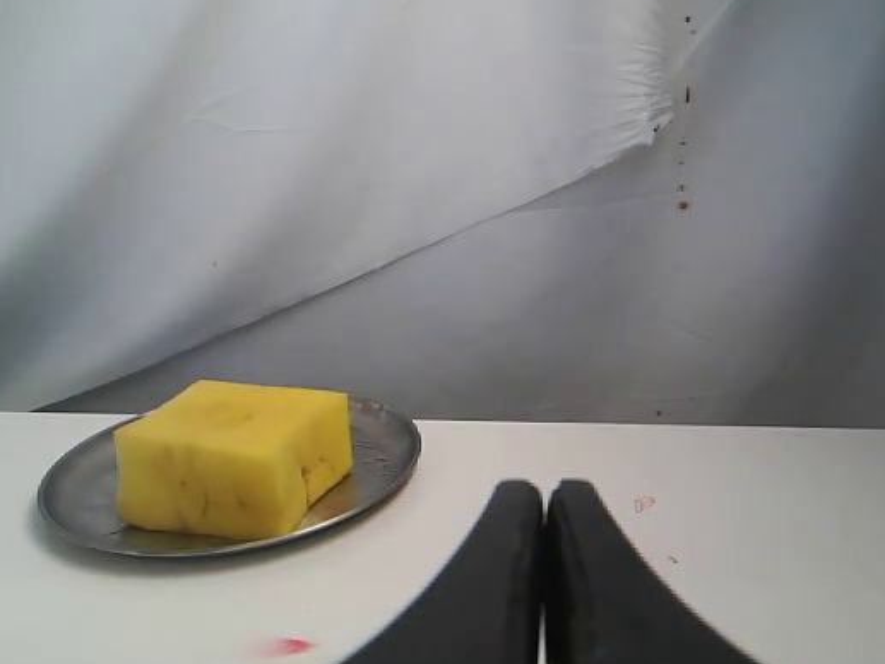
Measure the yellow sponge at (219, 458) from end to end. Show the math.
True size ≈ 15.3 cm
Endpoints: (117, 450), (347, 470)
Apparent size = √((347 − 117)² + (470 − 450)²) = 231 px
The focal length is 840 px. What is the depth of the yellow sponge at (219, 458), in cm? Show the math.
Distance = focal length × true size ÷ apparent size = 840 × 15.3 ÷ 231 = 55.6 cm
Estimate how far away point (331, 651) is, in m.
0.451
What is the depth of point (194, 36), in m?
0.839
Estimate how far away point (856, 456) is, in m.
0.666
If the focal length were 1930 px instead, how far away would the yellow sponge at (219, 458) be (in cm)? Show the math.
Distance = focal length × true size ÷ apparent size = 1930 × 15.3 ÷ 231 = 127.8 cm
